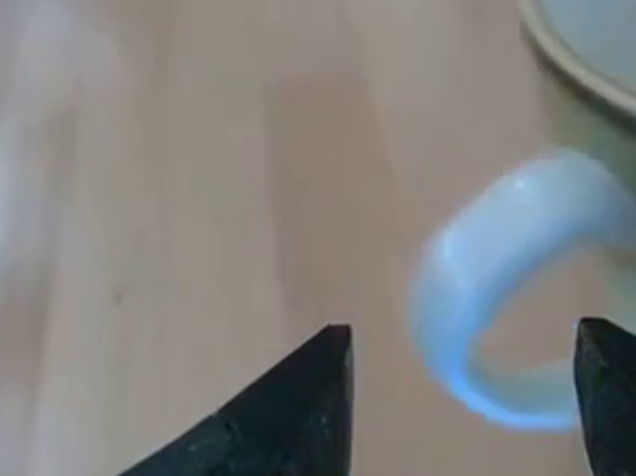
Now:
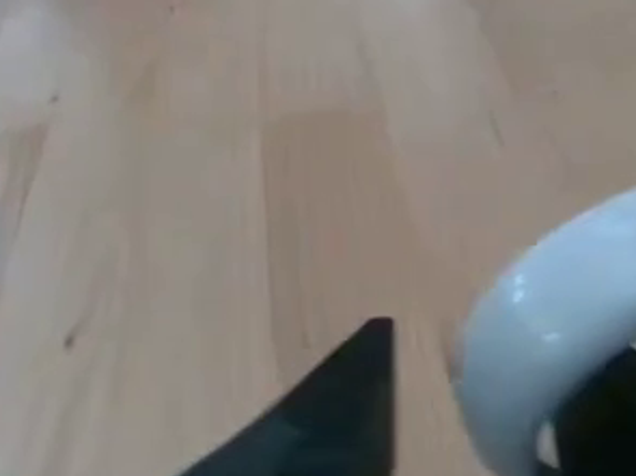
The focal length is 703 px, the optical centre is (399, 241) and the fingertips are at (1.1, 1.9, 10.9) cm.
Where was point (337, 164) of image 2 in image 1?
[330, 128]
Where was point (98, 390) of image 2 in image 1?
[145, 341]
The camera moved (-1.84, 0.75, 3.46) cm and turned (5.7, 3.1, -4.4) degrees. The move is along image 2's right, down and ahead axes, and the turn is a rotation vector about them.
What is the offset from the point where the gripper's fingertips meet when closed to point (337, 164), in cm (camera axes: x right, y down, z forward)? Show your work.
Match in image 1: (330, 128)
Lens distortion: small
Corrected for the turn = (330, 128) rotated by (-5.7, -3.1, 4.4) degrees = (299, 192)
Shift in x = 299 - 337 = -38 px
Pixels from centre = 299 - 399 = -100 px
Depth = (focal length × move right - pixels from centre × move ahead) / shift = (703 × (-1.84) - (-100) × 3.46) / (-38) = (-1293.52 - (-346)) / (-38) = -947.52 / (-38) = 24.9 cm
Right of the camera = (x - centre x) × depth / focal length = (337 - 399) × 24.9 / 703 = -2.2 cm
Down from the camera = (y - centre y) × depth / focal length = (164 - 241) × 24.9 / 703 = -2.7 cm
Offset = (right, down, depth) - fingertips = (-2.2, -2.7, 24.9) - (1.1, 1.9, 10.9) = (-3.3, -4.6, 14.0) cm
Would closing now pinch that exact spot? no
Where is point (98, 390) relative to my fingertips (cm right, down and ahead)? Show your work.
Match in image 1: (145, 341)
Lens distortion: small, but the shift is too small to rely on once the turn is undone
Depth by eye ≈ 20.4 cm
Right of the camera = (x - centre x) × depth / focal length = (98 - 399) × 20.4 / 703 = -8.7 cm
Down from the camera = (y - centre y) × depth / focal length = (390 - 241) × 20.4 / 703 = 4.3 cm
Offset = (right, down, depth) - fingertips = (-8.7, 4.3, 20.4) - (1.1, 1.9, 10.9) = (-9.8, 2.4, 9.5) cm
Would closing now pinch that exact spot? no
